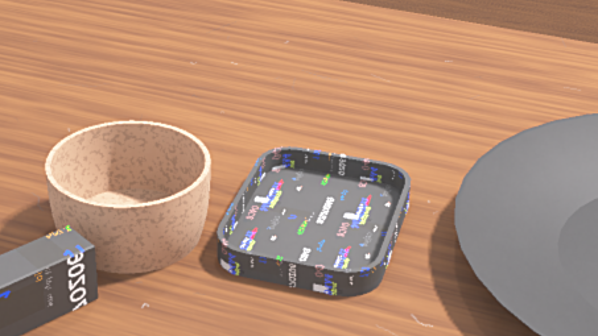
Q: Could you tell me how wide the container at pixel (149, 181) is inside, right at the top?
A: 8 centimeters
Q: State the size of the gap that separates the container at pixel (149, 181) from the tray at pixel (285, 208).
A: 1 centimeter
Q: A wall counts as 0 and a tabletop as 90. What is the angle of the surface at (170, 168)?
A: 7 deg
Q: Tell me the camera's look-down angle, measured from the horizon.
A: 32 deg
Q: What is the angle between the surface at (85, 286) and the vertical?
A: 0 deg
